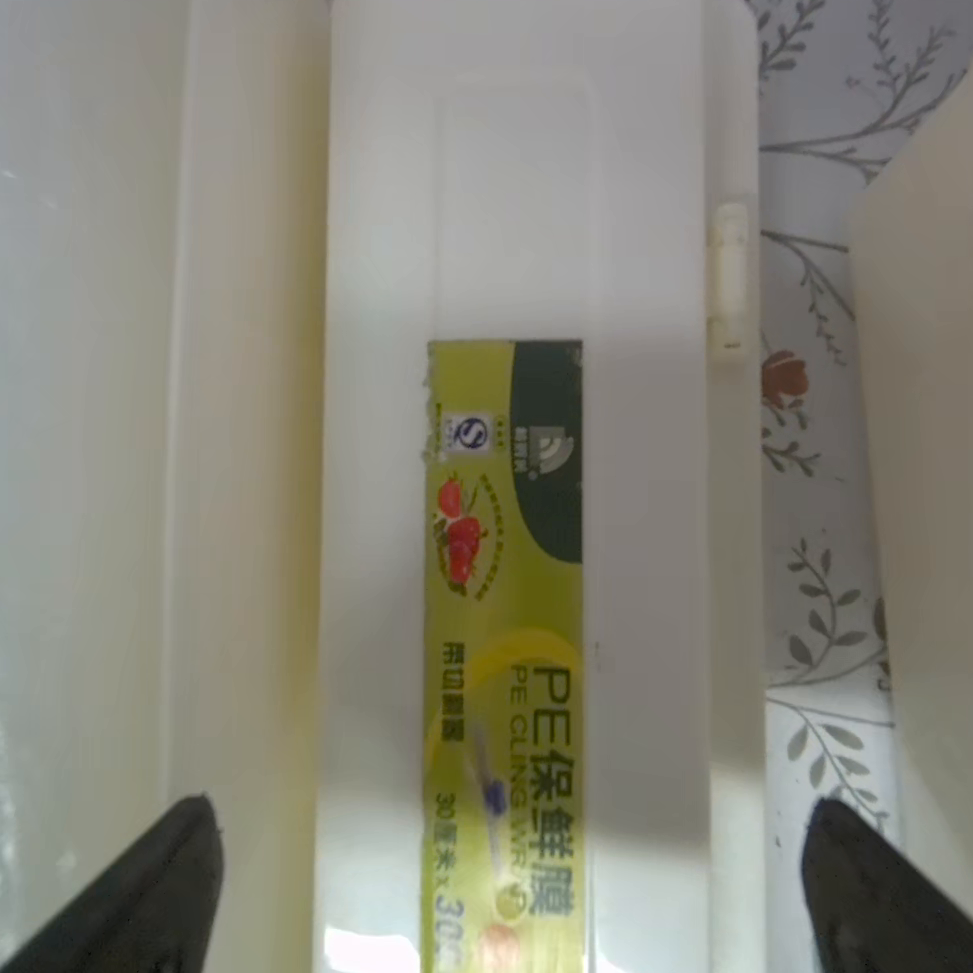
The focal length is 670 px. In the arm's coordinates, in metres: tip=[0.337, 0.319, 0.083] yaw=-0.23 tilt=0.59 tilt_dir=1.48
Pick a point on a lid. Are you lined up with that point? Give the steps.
Lid: at (535, 186)
Where the gripper would land: (530, 774)
Offset right in the image ≈ 0.002 m
Offset up in the image ≈ 0.103 m
Image right, in the arm's axes = (cos(yaw), sin(yaw)) = (cos(-0.23), sin(-0.23)) = (0.974, -0.228)
Image up, in the arm's axes = (-sin(yaw), cos(yaw)) = (0.228, 0.974)
Move = offset right · image right + offset up · image up = 0.002 · (0.974, -0.228) + 0.103 · (0.228, 0.974) = (0.025, 0.100) m
Target = tip + move = (0.337, 0.319) + (0.025, 0.100) = (0.362, 0.419) m
Distance to move = √(0.025² + 0.100²) = 0.103 m
Lined up (within 0.02 m)? 0.103 ≥ 0.02, so no
